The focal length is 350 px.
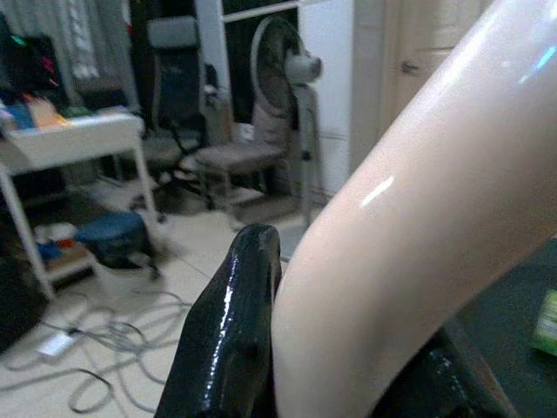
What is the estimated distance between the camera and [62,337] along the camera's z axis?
1110mm

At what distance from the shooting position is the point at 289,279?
6.2cm

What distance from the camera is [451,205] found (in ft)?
0.213

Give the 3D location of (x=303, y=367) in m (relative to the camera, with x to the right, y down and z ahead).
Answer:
(0.004, 0.027, 0.059)

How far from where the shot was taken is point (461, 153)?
62 mm

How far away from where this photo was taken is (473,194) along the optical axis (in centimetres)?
6.3

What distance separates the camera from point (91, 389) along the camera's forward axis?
0.967 m

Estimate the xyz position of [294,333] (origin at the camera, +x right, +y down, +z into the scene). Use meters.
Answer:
(0.003, 0.022, 0.060)

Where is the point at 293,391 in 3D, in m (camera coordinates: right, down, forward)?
(0.003, 0.032, 0.060)

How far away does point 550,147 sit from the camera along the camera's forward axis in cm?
5.6

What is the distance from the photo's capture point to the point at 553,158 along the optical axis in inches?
2.21

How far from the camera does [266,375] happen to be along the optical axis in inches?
2.29
